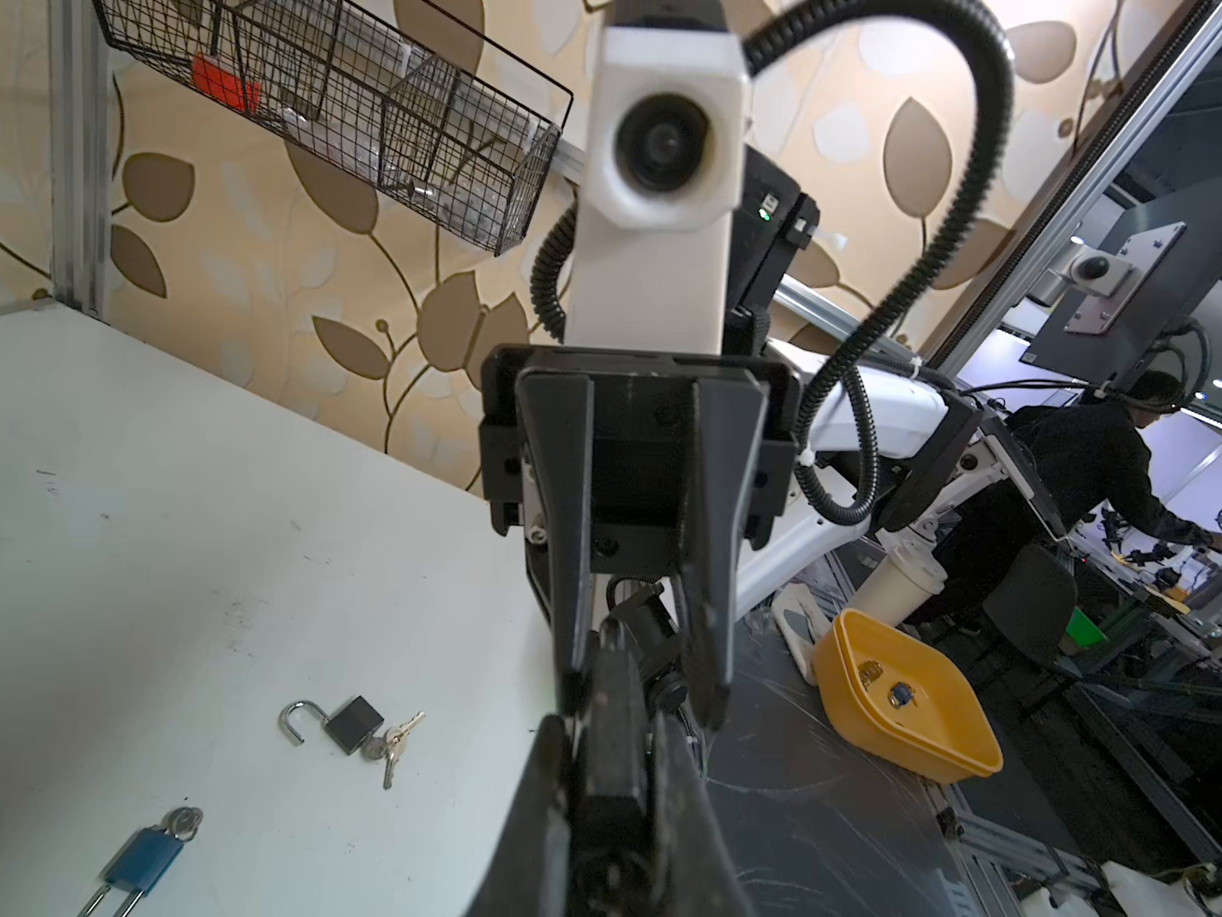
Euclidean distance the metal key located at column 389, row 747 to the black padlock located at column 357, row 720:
3.2 cm.
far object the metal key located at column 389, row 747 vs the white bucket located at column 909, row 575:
The white bucket.
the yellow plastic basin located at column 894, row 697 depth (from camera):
74.9 cm.
